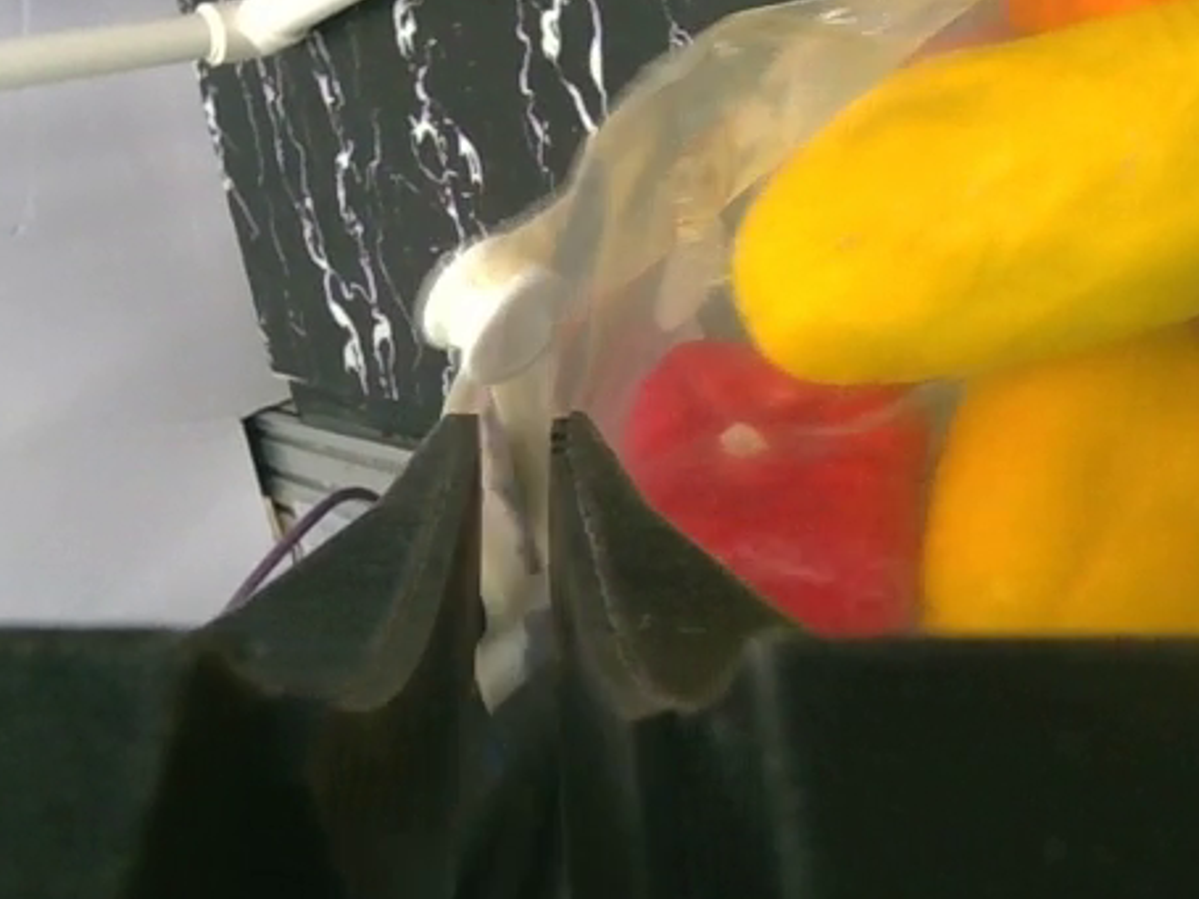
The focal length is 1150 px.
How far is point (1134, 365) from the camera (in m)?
0.215
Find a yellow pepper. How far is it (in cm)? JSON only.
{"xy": [1087, 175], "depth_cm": 18.3}
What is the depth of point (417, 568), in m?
0.093
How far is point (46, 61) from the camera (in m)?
0.558
